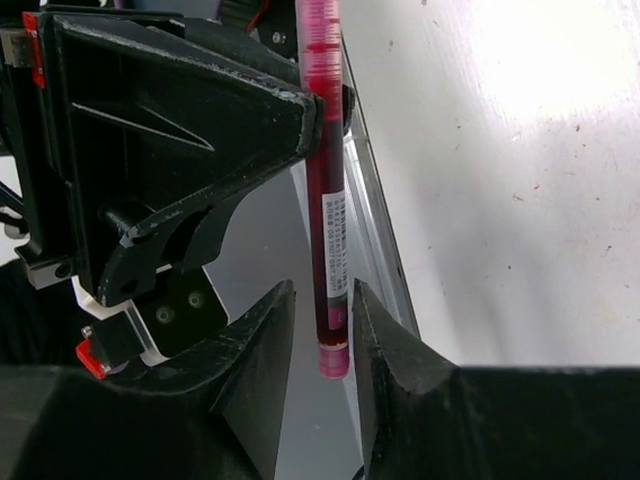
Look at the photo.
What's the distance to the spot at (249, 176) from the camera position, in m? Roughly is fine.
The depth is 0.12 metres.

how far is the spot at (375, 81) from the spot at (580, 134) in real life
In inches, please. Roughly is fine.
It comes to 7 inches.

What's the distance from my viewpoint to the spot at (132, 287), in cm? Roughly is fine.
Approximately 17 centimetres.

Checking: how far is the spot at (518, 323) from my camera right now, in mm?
Maybe 300 millimetres.

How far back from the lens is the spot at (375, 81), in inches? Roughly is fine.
It's about 14 inches away.

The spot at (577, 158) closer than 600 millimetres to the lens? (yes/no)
Yes.

